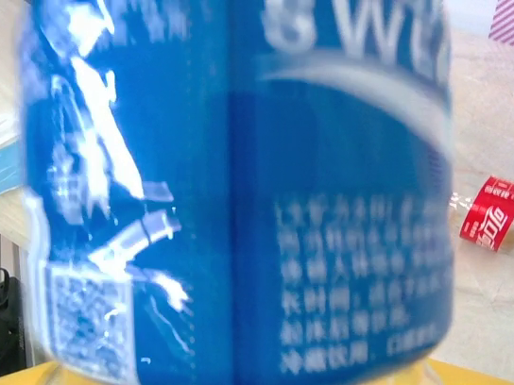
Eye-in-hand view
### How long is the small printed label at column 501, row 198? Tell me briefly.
56 millimeters, roughly.

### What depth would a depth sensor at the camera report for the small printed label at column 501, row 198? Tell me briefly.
Around 298 millimeters.

